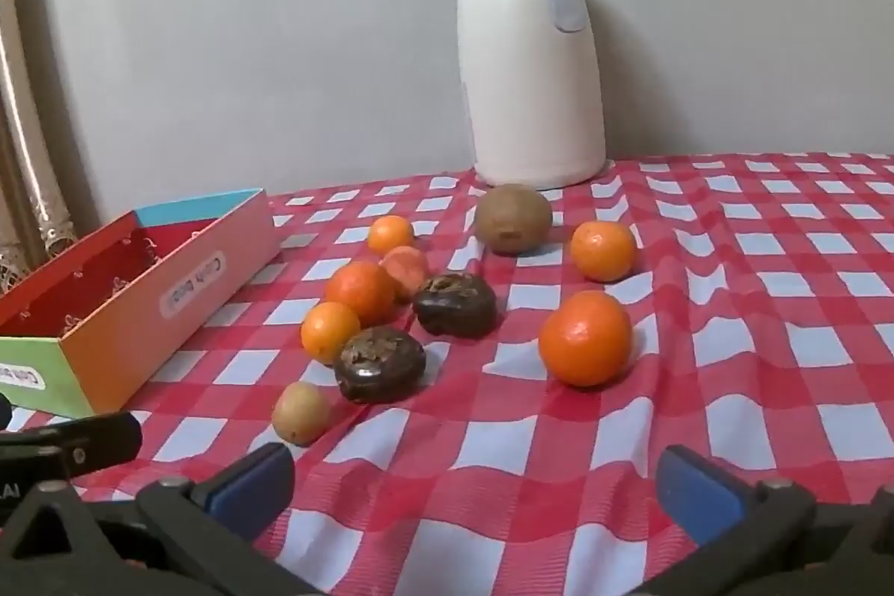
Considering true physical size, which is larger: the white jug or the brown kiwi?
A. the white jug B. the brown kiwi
A. the white jug

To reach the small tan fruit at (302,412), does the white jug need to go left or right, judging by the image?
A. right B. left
B. left

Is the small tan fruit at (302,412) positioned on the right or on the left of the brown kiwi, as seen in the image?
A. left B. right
A. left

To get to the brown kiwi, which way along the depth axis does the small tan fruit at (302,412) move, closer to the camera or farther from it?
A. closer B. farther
B. farther

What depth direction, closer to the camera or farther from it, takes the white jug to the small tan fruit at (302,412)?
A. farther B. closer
B. closer

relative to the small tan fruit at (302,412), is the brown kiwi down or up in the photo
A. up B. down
A. up

